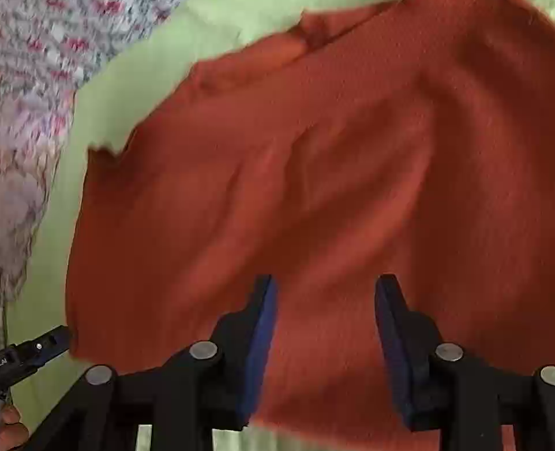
Question: Tell me whether the spot at pixel (311, 0) is closer to the camera than the spot at pixel (410, 390).
Answer: nope

Question: what is distance between the spot at pixel (60, 163) and the spot at pixel (548, 327)
Roughly is fine.
Answer: 736 millimetres

Question: Determine whether the spot at pixel (499, 174) is positioned at a distance of less than 100 millimetres from the camera.
Answer: nope

Question: I'd like to know the distance between the spot at pixel (410, 390) and the spot at pixel (311, 0). Roughly is fine.
Answer: 326 millimetres

Question: Looking at this photo, would you say the spot at pixel (548, 327) is nearer to the camera than the spot at pixel (432, 402)?
Answer: nope

Question: How much distance lies between the spot at pixel (417, 395) and the spot at pixel (432, 402), point to point? Roughly is fine.
Answer: 4 millimetres

